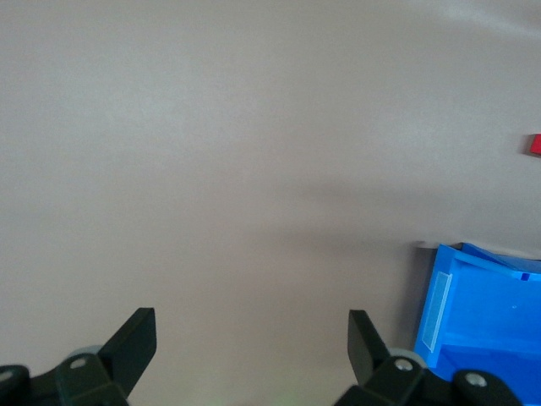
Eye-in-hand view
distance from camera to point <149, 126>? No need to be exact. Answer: 23 inches
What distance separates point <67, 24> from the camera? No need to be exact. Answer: 21 inches
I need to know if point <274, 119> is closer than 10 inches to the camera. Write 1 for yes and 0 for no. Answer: 0
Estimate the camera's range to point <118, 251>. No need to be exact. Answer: 24 inches
